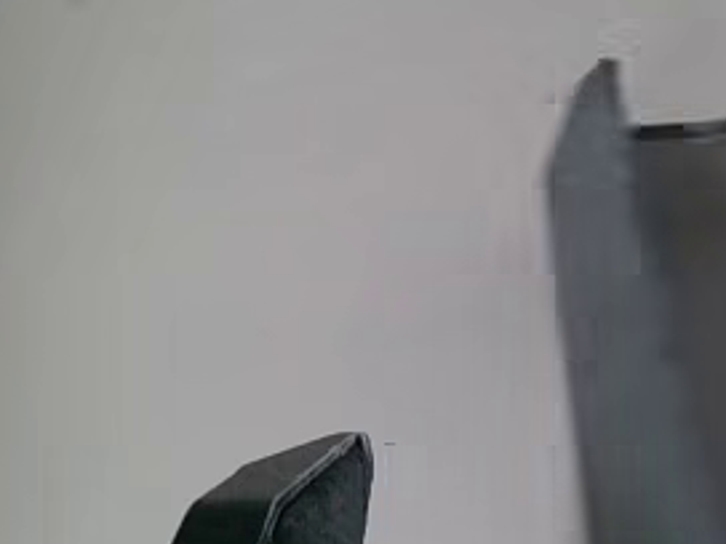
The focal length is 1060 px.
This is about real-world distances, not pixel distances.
Euclidean the spot at x=556, y=342–the spot at x=721, y=286 - 2.7 cm.
camera range to the spot at x=519, y=276 - 16.3 cm.
depth of the spot at x=721, y=286 - 15.8 cm.
camera-to-spot at x=559, y=225 distance - 16.5 cm.
the spot at x=548, y=430 depth value - 15.1 cm.
measured depth of the spot at x=524, y=214 - 16.7 cm.
camera range to the spot at x=569, y=537 - 14.2 cm.
camera range to the spot at x=556, y=342 - 15.7 cm.
